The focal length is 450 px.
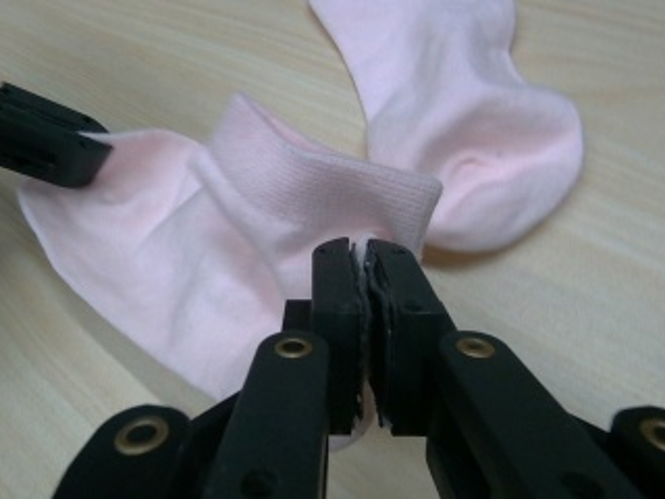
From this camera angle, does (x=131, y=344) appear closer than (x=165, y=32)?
Yes

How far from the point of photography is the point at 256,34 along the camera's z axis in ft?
0.743

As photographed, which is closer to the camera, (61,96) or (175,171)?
(175,171)

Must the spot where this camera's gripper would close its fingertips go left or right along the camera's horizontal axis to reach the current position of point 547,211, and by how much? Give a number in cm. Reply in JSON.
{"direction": "right", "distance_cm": 6.7}

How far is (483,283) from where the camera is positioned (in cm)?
15.3

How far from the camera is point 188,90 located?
216 mm

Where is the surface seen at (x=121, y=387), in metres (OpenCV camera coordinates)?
(-0.074, 0.048, 0.155)

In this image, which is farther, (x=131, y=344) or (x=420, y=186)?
(x=131, y=344)

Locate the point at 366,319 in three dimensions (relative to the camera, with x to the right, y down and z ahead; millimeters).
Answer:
(7, 13, 88)

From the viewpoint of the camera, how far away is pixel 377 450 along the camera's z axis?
0.135 metres

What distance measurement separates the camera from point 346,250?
0.105m

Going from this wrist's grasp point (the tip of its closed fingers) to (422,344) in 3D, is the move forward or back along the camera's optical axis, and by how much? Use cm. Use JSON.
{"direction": "back", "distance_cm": 3.7}

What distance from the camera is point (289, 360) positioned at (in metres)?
0.068

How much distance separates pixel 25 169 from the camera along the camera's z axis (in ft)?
0.533

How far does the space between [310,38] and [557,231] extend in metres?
0.145

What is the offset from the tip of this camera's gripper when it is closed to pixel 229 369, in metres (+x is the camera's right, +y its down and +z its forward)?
(-0.036, 0.029, 0.019)

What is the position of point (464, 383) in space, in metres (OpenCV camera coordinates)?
(0.018, 0.018, 0.062)

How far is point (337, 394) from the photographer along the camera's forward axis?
0.077 meters

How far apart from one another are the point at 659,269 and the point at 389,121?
0.104 metres

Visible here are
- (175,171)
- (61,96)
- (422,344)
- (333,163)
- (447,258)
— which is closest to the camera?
(422,344)

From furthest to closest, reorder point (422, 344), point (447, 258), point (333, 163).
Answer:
point (447, 258), point (333, 163), point (422, 344)

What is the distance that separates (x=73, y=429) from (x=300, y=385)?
0.129 metres

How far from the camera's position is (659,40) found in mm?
188

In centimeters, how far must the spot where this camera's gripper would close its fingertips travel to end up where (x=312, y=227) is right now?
1.9

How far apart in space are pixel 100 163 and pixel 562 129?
173 mm

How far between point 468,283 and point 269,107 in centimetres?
11.7

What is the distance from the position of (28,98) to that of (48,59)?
111mm
